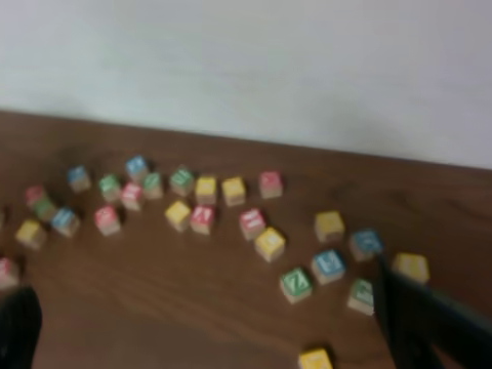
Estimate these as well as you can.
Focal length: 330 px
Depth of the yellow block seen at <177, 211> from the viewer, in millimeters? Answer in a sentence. Measured from the camera, the yellow block seen at <177, 211> is 523mm away.
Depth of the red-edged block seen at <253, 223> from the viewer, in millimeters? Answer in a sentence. Measured from the camera, the red-edged block seen at <253, 223> is 489mm away.
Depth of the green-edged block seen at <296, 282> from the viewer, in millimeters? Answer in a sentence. Measured from the camera, the green-edged block seen at <296, 282> is 430mm away.
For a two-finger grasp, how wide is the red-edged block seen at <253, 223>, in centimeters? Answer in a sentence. For the red-edged block seen at <253, 223>, the width is 3.7cm.
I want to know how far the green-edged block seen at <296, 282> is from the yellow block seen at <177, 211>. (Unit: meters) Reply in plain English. Straight-line distance, the green-edged block seen at <296, 282> to the yellow block seen at <177, 211>: 0.203m.
